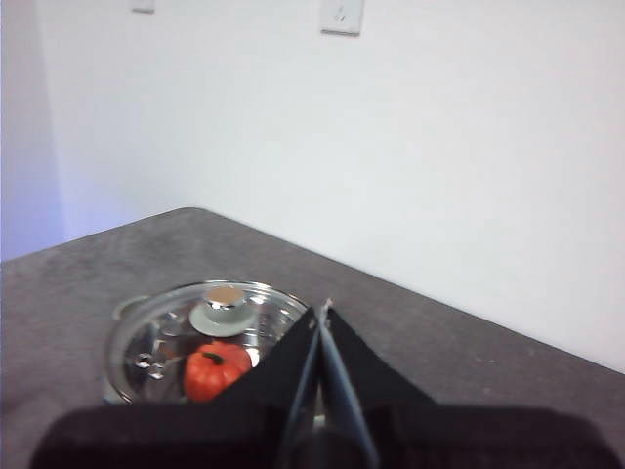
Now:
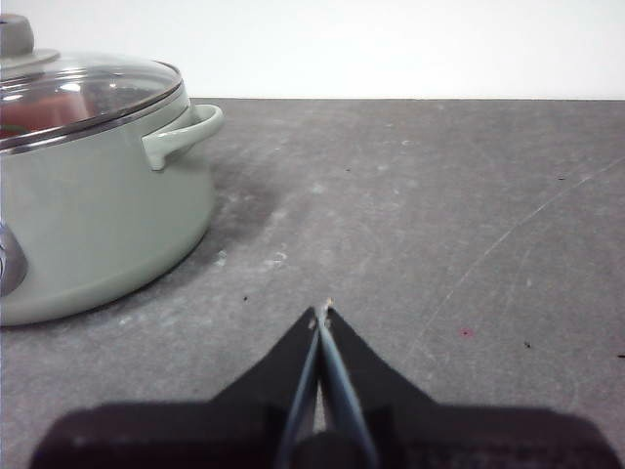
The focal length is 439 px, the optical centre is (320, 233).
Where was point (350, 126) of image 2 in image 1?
[447, 347]
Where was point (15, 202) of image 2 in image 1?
hidden
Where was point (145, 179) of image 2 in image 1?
hidden
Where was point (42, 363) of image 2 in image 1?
out of view
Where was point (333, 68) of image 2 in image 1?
[447, 276]
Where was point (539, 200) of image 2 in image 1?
out of view
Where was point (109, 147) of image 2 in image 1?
hidden
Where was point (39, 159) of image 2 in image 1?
hidden
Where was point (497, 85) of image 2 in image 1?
[594, 345]
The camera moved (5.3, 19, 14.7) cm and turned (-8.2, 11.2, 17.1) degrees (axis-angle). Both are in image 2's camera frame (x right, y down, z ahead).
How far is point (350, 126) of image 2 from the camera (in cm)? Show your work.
In image 1: (447, 347)
Lens distortion: small
With the camera's turn undone = (447, 347) rotated by (8.2, -11.2, -17.1) degrees = (374, 252)
Disparity in y = 252 − 126 = 126 px
Pixels from centre = 252 − 233 = 19 px
Depth = (focal length × move down − pixels from centre × move ahead) / disparity = (439 × 19 − 19 × 14.7) / 126 = (8341 − 279.3) / 126 = 8061.7 / 126 = 64.0 cm
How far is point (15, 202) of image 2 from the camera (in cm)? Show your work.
In image 1: hidden, so can't triangulate
Depth by eye ≈ 25.6 cm
